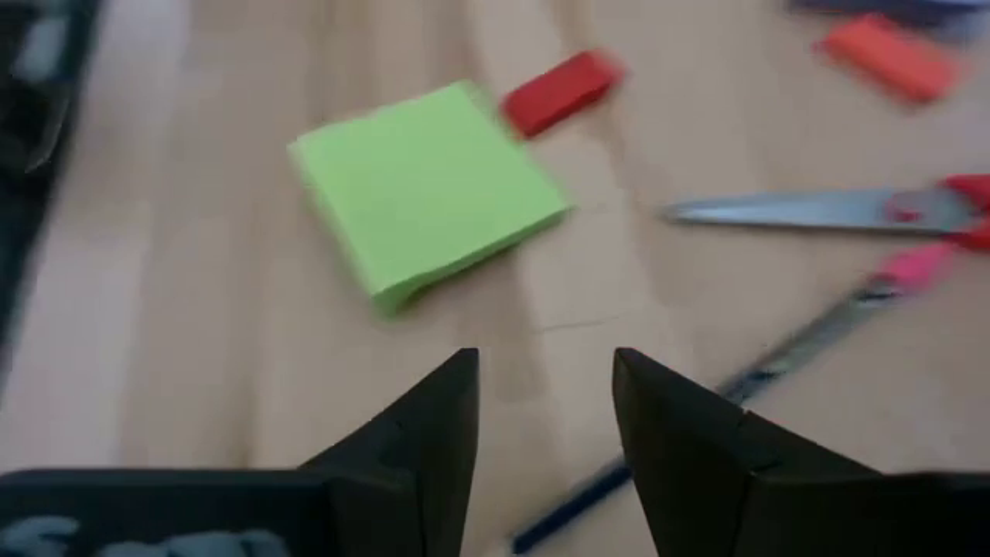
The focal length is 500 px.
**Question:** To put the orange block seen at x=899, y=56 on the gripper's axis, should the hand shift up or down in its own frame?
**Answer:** Up

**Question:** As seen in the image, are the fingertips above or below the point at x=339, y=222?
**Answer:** Below

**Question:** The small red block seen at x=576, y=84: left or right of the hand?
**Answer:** Right

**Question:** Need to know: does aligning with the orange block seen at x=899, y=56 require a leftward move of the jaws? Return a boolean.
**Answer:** False

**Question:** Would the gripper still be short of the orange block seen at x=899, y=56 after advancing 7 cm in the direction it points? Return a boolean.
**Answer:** True

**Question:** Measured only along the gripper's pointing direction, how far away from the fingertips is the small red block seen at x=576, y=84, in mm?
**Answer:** About 122 mm

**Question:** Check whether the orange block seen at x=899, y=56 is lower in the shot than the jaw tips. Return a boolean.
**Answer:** False

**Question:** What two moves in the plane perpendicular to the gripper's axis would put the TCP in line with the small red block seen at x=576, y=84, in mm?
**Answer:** 22 mm right; 60 mm up

